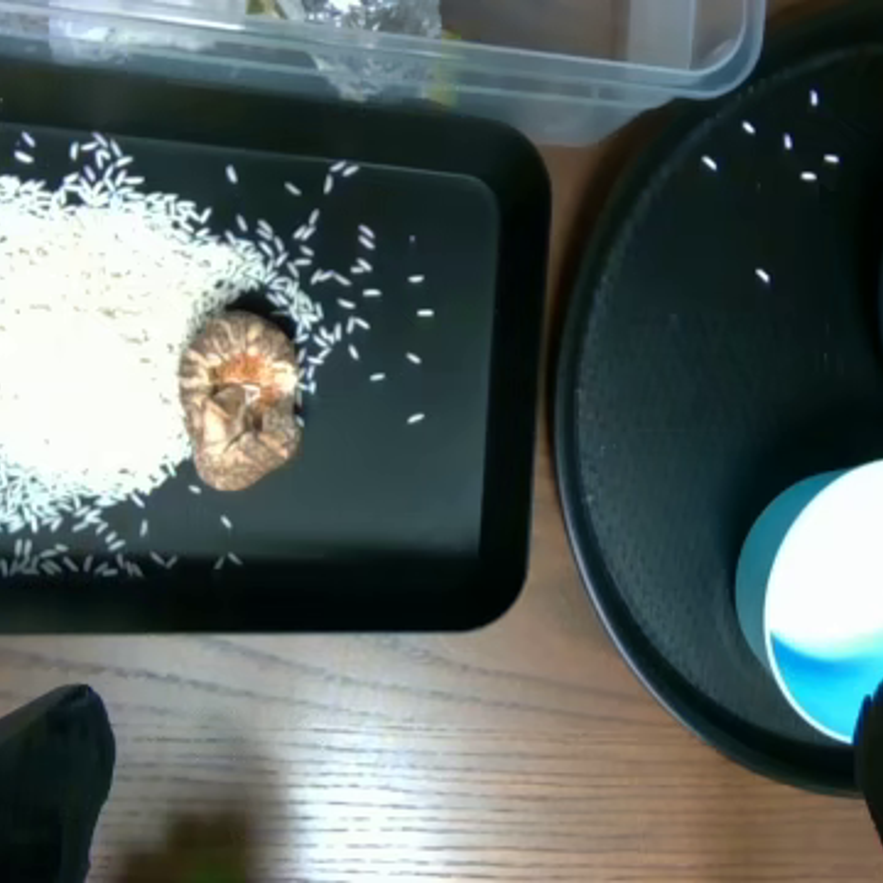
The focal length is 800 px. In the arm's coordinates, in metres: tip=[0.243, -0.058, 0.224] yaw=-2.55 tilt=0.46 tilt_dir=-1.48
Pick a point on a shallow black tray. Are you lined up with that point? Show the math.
Shallow black tray: at (378, 538)
Going straight down, the gripper lands at: (349, 492)
Error right in the picture ~ 0.012 m
Error up in the picture ~ -0.019 m
Picture right, in the arm's axes = (cos(yaw), sin(yaw)) = (cos(-2.55), sin(-2.55)) = (-0.830, -0.558)
Picture up, in the arm's axes = (-sin(yaw), cos(yaw)) = (0.558, -0.830)
Move = error right * picture right + error up * picture up = 0.012 * (-0.830, -0.558) + (-0.019) * (0.558, -0.830) = (-0.021, 0.009) m
Target = tip + move = (0.243, -0.058) + (-0.021, 0.009) = (0.222, -0.049) m
Length of the move = sqrt((-0.021)**2 + 0.009**2) = 0.023 m
Lined up (within 0.02 m)? 0.023 >= 0.02, so no
